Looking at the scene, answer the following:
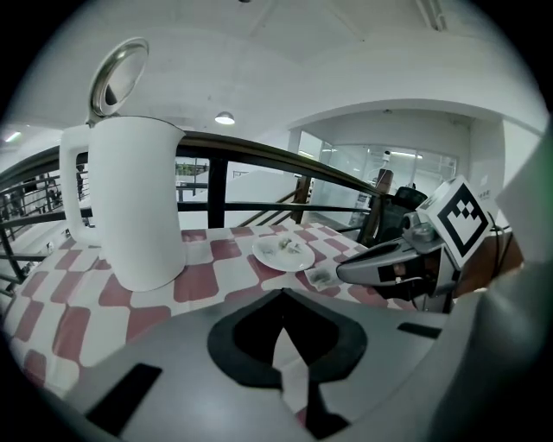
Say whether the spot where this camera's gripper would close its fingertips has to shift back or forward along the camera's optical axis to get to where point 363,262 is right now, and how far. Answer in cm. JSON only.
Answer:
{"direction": "forward", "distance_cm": 3.4}

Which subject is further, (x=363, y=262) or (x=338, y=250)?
(x=338, y=250)

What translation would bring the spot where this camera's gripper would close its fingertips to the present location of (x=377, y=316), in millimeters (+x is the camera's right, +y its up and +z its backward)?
(44, 4, 59)

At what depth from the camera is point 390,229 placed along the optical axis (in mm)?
954

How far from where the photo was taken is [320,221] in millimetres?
3552

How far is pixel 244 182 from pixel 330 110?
1.825 m

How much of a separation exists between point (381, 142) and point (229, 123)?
12.673 feet

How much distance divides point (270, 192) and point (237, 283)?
212.4 centimetres

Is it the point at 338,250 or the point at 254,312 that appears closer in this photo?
the point at 254,312

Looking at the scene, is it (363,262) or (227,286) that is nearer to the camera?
(363,262)

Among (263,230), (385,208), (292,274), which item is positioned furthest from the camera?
(385,208)

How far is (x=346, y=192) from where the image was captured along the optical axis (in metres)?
3.533

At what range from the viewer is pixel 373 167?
285.2 centimetres

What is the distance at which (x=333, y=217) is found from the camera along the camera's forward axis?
3937mm

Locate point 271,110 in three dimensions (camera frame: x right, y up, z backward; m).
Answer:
(-0.177, 2.990, -2.802)

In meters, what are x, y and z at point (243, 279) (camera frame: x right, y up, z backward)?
(-0.063, -0.099, -0.218)

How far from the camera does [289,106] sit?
2346mm

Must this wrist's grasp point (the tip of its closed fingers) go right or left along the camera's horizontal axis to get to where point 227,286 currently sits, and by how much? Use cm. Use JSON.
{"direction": "left", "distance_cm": 9.2}

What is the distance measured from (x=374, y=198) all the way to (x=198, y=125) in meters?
6.014

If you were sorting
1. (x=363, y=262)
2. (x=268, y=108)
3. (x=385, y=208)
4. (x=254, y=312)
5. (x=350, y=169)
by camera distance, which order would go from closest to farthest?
(x=254, y=312) < (x=363, y=262) < (x=385, y=208) < (x=268, y=108) < (x=350, y=169)

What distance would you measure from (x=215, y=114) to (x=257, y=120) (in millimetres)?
1620

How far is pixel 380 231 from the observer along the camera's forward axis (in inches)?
39.44

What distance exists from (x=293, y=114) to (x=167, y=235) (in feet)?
10.556

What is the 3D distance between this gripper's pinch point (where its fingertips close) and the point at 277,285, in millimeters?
123

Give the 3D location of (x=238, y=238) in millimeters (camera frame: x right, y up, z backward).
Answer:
(-109, -41, -350)

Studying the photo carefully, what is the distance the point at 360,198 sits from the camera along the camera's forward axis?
10.633ft

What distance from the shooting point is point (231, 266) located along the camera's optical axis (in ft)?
0.796
